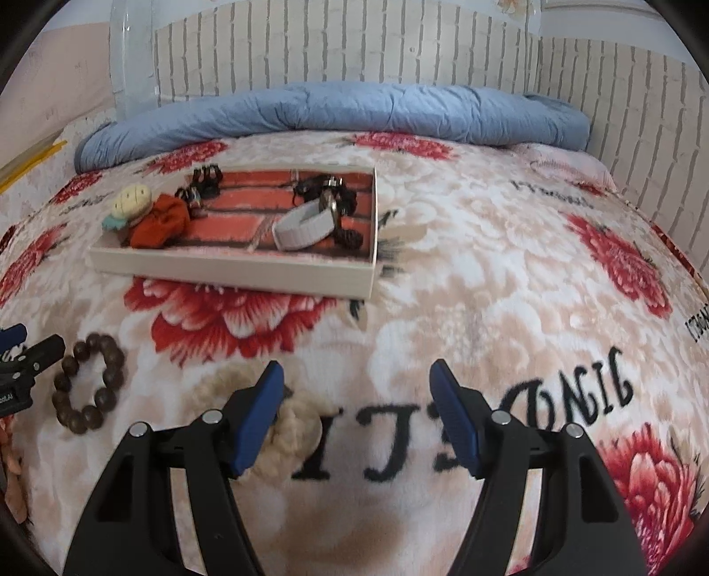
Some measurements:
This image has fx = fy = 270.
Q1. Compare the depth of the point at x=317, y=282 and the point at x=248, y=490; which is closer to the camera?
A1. Should be the point at x=248, y=490.

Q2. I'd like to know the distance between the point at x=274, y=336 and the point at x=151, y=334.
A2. My estimate is 11.0 centimeters.

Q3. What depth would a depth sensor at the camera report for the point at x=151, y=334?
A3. Around 17.6 centimeters.

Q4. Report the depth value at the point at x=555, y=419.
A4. I'd say 13.3 centimeters.

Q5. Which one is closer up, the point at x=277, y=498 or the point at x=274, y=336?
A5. Looks like the point at x=277, y=498.

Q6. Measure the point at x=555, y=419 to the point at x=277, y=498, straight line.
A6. They're about 17.9 centimeters apart.

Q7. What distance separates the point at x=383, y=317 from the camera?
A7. Estimated at 20.9 centimeters.

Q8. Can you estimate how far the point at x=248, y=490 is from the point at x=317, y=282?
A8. Approximately 15.3 centimeters.

